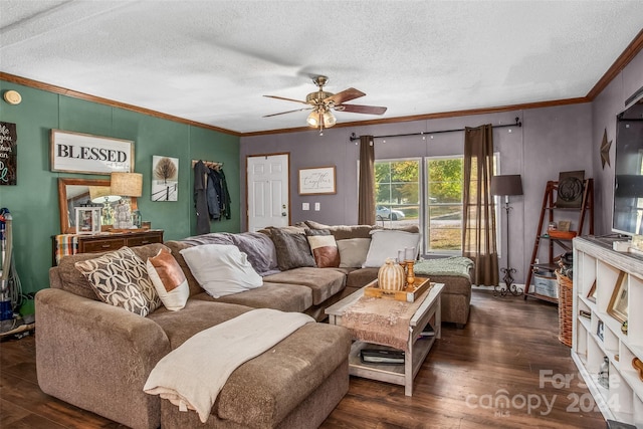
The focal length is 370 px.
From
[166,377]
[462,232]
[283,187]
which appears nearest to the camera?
[166,377]

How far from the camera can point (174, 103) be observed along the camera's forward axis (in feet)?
15.6

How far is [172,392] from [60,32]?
2.73 metres

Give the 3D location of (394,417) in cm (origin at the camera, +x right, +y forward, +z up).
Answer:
(41, 208, -113)

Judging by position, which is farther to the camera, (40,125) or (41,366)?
(40,125)

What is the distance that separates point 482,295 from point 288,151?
12.3ft

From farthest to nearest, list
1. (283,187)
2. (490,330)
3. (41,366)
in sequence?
(283,187), (490,330), (41,366)

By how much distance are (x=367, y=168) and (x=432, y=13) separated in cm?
329

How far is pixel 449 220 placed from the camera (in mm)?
5391

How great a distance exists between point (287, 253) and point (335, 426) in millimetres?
2145

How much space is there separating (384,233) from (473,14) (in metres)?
2.39

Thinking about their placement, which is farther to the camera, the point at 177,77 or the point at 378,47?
the point at 177,77

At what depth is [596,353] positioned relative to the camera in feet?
8.12

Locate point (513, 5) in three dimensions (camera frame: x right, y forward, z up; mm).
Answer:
(1254, 2436, 1362)

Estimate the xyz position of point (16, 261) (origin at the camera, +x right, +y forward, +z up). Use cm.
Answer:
(-301, 369, -47)

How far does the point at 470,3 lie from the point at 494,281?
367 cm

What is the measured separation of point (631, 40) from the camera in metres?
2.96

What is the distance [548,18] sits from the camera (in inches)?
103

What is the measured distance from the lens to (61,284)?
2.34 metres

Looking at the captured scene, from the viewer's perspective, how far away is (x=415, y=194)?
18.3 feet

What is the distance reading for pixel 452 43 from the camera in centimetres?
299

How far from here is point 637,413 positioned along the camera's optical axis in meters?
1.90

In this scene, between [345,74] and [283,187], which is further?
[283,187]
